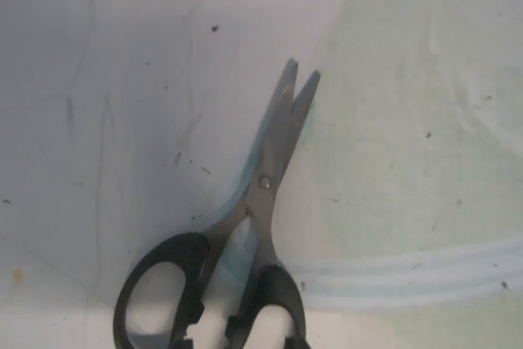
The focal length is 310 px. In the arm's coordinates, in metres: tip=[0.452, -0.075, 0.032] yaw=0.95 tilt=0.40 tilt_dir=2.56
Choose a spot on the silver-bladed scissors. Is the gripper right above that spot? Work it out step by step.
Silver-bladed scissors: pixel (191, 250)
Spot straight below the gripper: (239, 307)
Error right in the picture ≈ -0.017 m
Error up in the picture ≈ 0.021 m
Picture right, in the arm's axes = (cos(yaw), sin(yaw)) = (cos(0.95), sin(0.95)) = (0.582, 0.813)
Picture up, in the arm's axes = (-sin(yaw), cos(yaw)) = (-0.813, 0.582)
Move = error right * picture right + error up * picture up = -0.017 * (0.582, 0.813) + 0.021 * (-0.813, 0.582) = (-0.027, -0.002) m
Target = tip + move = (0.452, -0.075) + (-0.027, -0.002) = (0.425, -0.077) m
Distance to move = sqrt((-0.027)^2 + (-0.002)^2) = 0.027 m
Lined up (within 0.02 m)? 0.027 >= 0.02, so no
